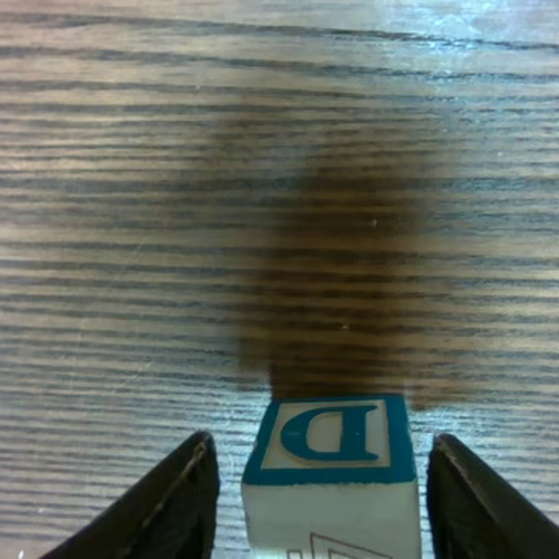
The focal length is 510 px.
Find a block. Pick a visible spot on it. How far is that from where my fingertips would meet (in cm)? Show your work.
Where the fingertips would meet: at (319, 462), depth ~ 9.5 cm
Block: at (329, 480), depth ~ 8.2 cm
Ahead = object depth - fingertip depth = 8.2 - 9.5 = -1.3 cm
Right of the fingertips ~ 0.2 cm
Down from the fingertips ~ -0.2 cm
Total distance = sqrt(ahead**2 + right**2 + down**2) = sqrt((-1.3)**2 + 0.2**2 + (-0.2)**2) = 1.3 cm
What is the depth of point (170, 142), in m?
0.099
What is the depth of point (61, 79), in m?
0.098
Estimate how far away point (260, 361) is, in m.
0.110
